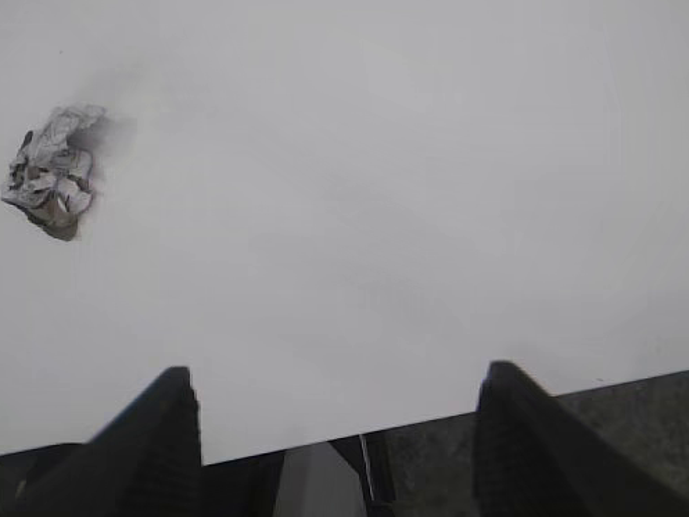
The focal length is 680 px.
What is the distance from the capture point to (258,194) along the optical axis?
321 mm

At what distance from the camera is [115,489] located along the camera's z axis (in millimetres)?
80

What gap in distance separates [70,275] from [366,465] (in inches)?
29.01

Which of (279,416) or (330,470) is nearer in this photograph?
(279,416)

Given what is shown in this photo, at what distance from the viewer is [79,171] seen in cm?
31.3

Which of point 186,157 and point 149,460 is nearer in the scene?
point 149,460

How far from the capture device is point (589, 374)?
1.071 feet

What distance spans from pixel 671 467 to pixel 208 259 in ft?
3.25

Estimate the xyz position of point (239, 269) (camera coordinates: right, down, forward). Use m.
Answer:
(-0.050, 0.005, 0.325)

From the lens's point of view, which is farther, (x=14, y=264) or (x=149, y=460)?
(x=14, y=264)

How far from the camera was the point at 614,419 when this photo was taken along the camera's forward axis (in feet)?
3.47

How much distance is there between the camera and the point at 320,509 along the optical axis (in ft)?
2.77

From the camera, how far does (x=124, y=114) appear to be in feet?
1.05

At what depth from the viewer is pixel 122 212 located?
0.32 metres

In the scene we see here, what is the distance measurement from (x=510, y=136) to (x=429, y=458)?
0.88 metres

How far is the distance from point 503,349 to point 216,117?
0.574ft

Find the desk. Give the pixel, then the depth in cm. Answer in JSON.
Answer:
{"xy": [448, 142], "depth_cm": 31.7}

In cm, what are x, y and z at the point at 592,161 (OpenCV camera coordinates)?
(11.5, -4.5, 31.6)
